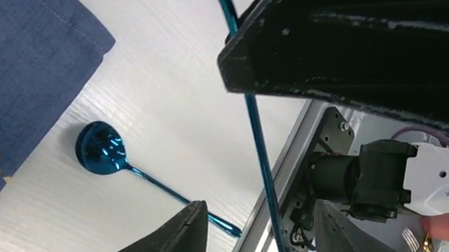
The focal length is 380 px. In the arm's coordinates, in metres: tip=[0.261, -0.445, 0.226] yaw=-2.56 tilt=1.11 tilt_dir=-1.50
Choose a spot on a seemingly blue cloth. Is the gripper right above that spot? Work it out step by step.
Seemingly blue cloth: at (23, 44)
Where the gripper would land: (82, 190)
Offset right in the picture ≈ -0.044 m
Offset up in the picture ≈ 0.103 m
Picture right, in the arm's axes = (cos(yaw), sin(yaw)) = (cos(-2.56), sin(-2.56)) = (-0.836, -0.549)
Picture up, in the arm's axes = (-sin(yaw), cos(yaw)) = (0.549, -0.836)
Move = offset right × picture right + offset up × picture up = -0.044 × (-0.836, -0.549) + 0.103 × (0.549, -0.836) = (0.093, -0.062) m
New position = tip + move = (0.261, -0.445) + (0.093, -0.062) = (0.354, -0.507) m
Distance to move = √(0.093² + (-0.062)²) = 0.112 m
Lined up (within 0.02 m)? 0.112 ≥ 0.02, so no
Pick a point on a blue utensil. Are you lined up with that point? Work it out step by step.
Blue utensil: at (100, 150)
Where the gripper would land: (82, 190)
Offset right in the picture ≈ 0.006 m
Offset up in the picture ≈ 0.032 m
Picture right, in the arm's axes = (cos(yaw), sin(yaw)) = (cos(-2.56), sin(-2.56)) = (-0.836, -0.549)
Picture up, in the arm's axes = (-sin(yaw), cos(yaw)) = (0.549, -0.836)
Move = offset right × picture right + offset up × picture up = 0.006 × (-0.836, -0.549) + 0.032 × (0.549, -0.836) = (0.013, -0.030) m
New position = tip + move = (0.261, -0.445) + (0.013, -0.030) = (0.274, -0.475) m
Distance to move = √(0.013² + (-0.030)²) = 0.033 m
Lined up (within 0.02 m)? 0.033 ≥ 0.02, so no
